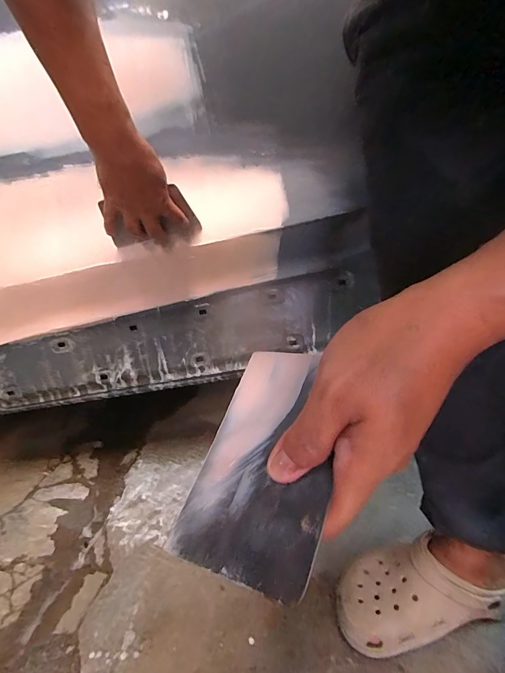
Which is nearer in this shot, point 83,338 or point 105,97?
point 105,97

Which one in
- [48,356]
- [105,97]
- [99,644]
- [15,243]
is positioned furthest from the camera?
[48,356]

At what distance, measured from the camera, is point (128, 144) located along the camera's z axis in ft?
1.30

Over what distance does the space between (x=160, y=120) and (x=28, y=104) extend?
0.624 ft

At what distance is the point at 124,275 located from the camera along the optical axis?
1.974ft

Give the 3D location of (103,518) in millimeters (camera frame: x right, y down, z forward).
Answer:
(-320, 390, 757)

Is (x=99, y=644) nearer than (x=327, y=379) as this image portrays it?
No

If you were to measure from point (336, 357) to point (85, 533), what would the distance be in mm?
772

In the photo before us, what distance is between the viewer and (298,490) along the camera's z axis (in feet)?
0.60

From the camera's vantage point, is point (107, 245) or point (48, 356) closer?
point (107, 245)

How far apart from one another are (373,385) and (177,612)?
57.0 cm

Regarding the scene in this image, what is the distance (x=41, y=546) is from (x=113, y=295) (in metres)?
0.52

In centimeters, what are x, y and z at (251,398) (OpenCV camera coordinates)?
(-0.1, 4.4, 24.7)

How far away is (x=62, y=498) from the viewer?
81.0cm

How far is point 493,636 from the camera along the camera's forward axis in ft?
1.45

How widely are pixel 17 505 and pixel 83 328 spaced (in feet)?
1.59

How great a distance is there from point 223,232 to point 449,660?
66.4cm

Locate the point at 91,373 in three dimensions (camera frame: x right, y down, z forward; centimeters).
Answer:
(-31.7, 7.3, 69.4)

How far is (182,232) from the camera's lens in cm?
56.5

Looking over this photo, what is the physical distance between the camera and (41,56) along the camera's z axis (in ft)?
1.13

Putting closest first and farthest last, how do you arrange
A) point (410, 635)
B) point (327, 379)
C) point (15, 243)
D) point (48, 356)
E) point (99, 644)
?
point (327, 379), point (410, 635), point (99, 644), point (15, 243), point (48, 356)

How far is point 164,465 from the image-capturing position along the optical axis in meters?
0.86

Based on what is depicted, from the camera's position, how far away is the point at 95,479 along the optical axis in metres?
0.86
